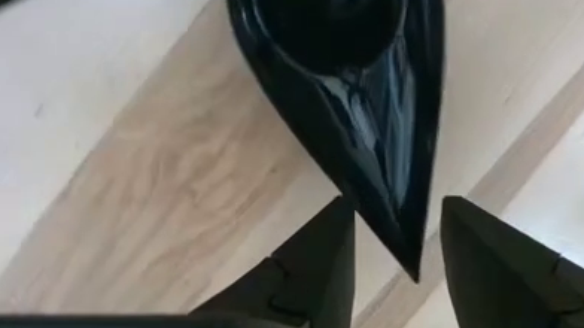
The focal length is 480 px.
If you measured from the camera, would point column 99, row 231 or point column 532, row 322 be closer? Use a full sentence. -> Checking point column 99, row 231 against point column 532, row 322, the one with less depth is point column 532, row 322.
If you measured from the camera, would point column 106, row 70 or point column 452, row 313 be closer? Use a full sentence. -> Checking point column 106, row 70 against point column 452, row 313, the one with less depth is point column 106, row 70.
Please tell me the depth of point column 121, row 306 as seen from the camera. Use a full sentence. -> In camera coordinates, point column 121, row 306 has a depth of 14.5cm.
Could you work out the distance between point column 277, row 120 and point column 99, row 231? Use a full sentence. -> Point column 277, row 120 and point column 99, row 231 sit about 5.7cm from each other.
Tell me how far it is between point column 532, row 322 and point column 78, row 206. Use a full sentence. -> The real-world distance between point column 532, row 322 and point column 78, row 206 is approximately 11.5cm.
